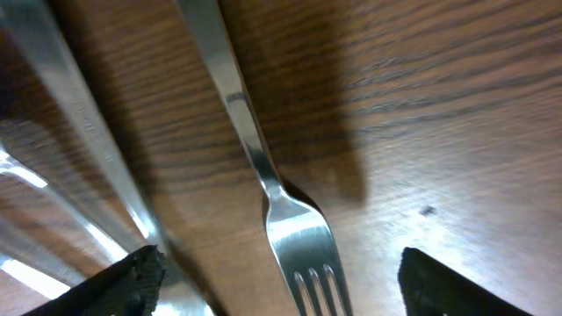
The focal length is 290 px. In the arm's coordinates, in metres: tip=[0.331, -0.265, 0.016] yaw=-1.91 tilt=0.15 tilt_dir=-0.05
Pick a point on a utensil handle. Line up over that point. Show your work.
Utensil handle: at (212, 47)
Going straight down, the gripper lands at: (280, 228)
Offset right in the picture ≈ -0.025 m
Offset up in the picture ≈ 0.069 m
Picture right, in the arm's axes = (cos(yaw), sin(yaw)) = (cos(-1.91), sin(-1.91)) = (-0.333, -0.943)
Picture up, in the arm's axes = (-sin(yaw), cos(yaw)) = (0.943, -0.333)
Move = offset right × picture right + offset up × picture up = -0.025 × (-0.333, -0.943) + 0.069 × (0.943, -0.333) = (0.073, 0.001) m
New position = tip + move = (0.331, -0.265) + (0.073, 0.001) = (0.404, -0.264) m
Distance to move = √(0.073² + 0.001²) = 0.073 m
Already lined up (within 0.02 m)? 0.073 ≥ 0.02, so no
